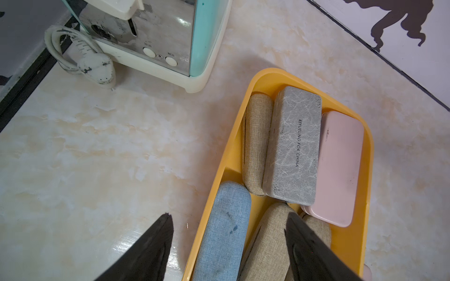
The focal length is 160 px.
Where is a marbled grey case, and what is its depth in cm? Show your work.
Pixel: (294, 138)
Endpoints: (287, 201), (300, 89)
Size in the image = √((300 - 287)² + (201 - 89)²) = 113 px
True size ≈ 15.7 cm
Distance = focal length × true size / size in the image = 160 × 15.7 / 113 = 22.2 cm
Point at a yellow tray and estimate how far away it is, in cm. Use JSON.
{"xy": [269, 81], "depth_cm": 25.1}
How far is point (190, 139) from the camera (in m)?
0.255
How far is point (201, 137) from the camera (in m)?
0.260
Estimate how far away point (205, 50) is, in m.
0.187
